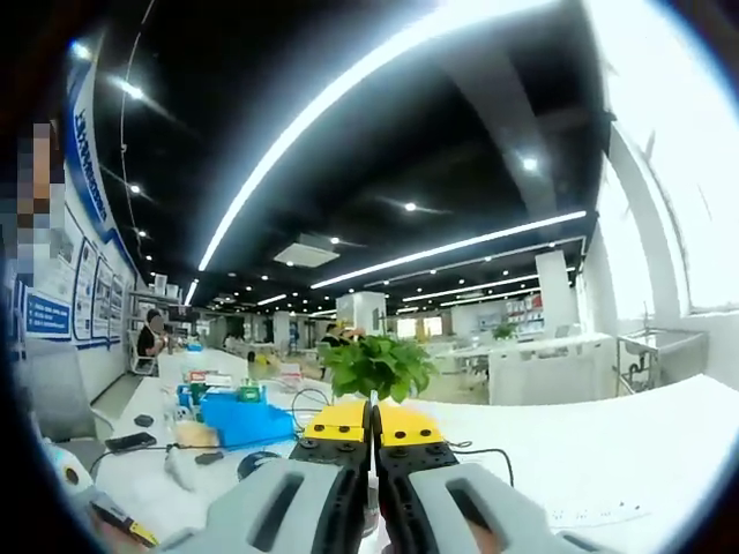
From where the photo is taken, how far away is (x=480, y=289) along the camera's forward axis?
452.1 cm

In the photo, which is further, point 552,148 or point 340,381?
point 552,148

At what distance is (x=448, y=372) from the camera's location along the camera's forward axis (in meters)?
3.93

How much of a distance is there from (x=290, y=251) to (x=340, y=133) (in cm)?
245.7

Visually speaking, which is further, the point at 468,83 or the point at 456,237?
the point at 456,237

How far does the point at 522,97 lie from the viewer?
143.7cm

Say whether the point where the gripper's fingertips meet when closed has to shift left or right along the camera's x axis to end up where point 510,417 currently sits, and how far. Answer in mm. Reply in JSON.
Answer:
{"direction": "right", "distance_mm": 402}

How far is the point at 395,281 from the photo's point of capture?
15.700 ft

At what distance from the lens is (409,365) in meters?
0.70

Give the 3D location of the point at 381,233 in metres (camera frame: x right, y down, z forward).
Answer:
(-0.036, -0.831, 3.916)

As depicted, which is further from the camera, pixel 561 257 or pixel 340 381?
pixel 561 257

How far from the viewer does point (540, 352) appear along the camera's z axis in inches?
91.43

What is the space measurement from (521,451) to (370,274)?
14.526ft

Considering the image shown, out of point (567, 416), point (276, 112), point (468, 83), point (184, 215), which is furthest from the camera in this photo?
point (184, 215)

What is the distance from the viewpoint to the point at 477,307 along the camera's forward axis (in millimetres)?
4593

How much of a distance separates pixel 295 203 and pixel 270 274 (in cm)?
243.9

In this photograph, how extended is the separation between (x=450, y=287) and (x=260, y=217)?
3.61 m

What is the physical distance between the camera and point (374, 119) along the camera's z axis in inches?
74.84

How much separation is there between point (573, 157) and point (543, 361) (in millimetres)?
2756

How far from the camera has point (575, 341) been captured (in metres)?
2.12

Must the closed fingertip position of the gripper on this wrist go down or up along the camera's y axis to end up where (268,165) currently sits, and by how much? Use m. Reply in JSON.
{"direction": "up", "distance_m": 1.168}

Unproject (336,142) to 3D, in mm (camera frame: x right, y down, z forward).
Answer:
(-481, -1449, 2155)

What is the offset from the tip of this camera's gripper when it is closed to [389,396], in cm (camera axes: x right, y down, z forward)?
(0.6, 28.4, 56.4)

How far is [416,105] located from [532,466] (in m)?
2.44

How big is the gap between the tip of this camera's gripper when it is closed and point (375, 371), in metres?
0.60

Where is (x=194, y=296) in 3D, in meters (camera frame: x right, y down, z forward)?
(-5.052, 0.295, 5.099)

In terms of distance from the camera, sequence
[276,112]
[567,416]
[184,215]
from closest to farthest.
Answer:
1. [567,416]
2. [276,112]
3. [184,215]
